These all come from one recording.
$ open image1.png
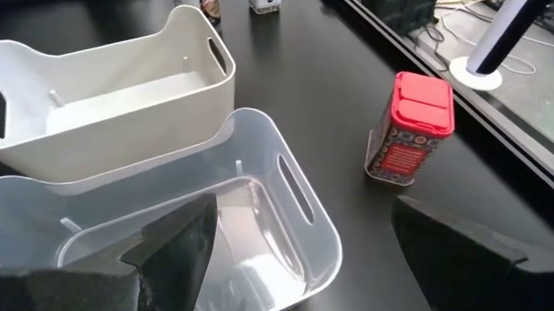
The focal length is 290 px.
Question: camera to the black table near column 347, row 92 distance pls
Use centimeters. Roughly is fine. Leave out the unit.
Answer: 36

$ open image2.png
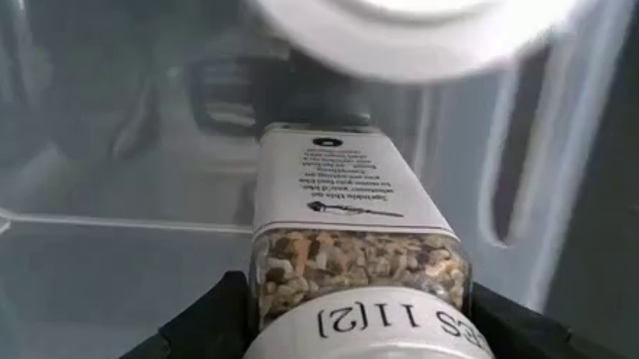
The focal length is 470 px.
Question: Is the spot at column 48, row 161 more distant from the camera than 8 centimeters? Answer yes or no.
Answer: yes

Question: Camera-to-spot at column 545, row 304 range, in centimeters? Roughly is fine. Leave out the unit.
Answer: 19

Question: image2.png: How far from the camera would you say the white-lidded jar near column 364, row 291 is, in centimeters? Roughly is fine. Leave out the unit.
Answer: 7

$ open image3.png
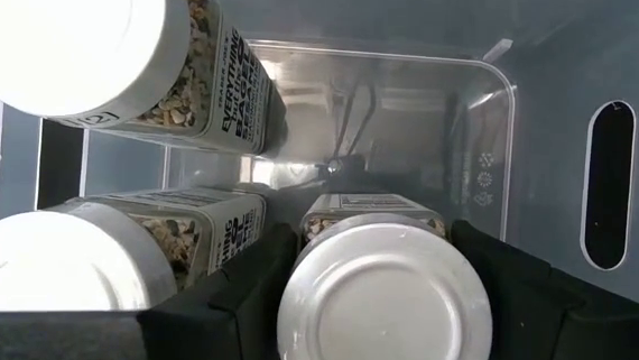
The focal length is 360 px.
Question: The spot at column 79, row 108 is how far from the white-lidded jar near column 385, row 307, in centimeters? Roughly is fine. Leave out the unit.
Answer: 7

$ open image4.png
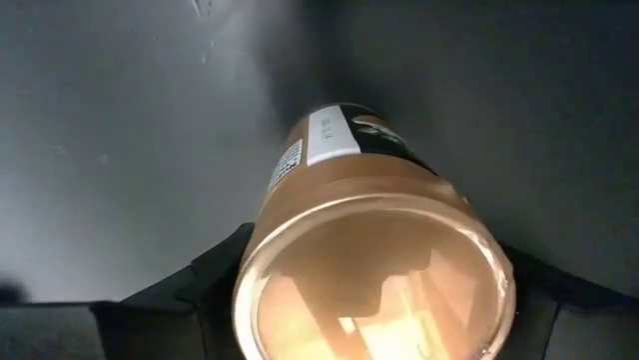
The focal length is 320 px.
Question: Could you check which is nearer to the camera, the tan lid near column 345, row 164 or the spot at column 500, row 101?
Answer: tan lid near column 345, row 164

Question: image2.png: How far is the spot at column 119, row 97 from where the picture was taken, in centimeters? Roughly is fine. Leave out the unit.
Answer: 16

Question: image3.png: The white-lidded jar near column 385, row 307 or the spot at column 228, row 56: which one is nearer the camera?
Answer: white-lidded jar near column 385, row 307

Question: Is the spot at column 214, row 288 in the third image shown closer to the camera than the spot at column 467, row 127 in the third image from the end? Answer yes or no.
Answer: yes

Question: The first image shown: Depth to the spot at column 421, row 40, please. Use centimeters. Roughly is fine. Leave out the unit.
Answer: 196

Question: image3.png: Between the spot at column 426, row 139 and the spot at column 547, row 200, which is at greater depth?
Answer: spot at column 426, row 139

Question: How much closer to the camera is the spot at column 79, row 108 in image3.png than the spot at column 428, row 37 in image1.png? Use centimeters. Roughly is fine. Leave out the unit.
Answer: 191

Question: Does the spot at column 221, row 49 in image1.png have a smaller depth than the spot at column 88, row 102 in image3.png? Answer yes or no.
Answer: no

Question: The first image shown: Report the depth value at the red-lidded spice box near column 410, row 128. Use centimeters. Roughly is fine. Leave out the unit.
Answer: 22

